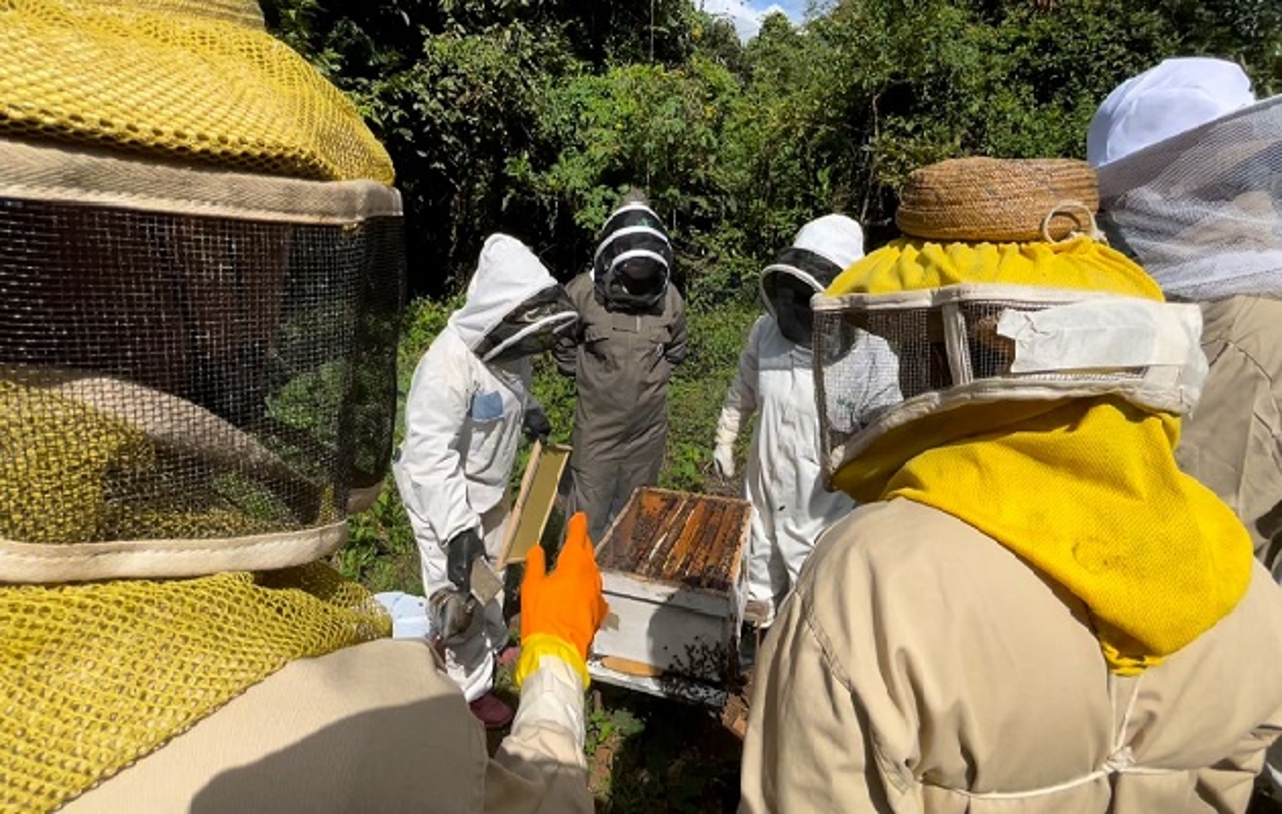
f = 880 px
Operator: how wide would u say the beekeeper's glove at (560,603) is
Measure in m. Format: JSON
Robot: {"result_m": 0.12}
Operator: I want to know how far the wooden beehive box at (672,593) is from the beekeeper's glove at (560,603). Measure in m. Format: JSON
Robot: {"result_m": 0.71}
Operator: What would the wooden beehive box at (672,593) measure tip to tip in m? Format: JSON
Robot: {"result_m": 0.45}
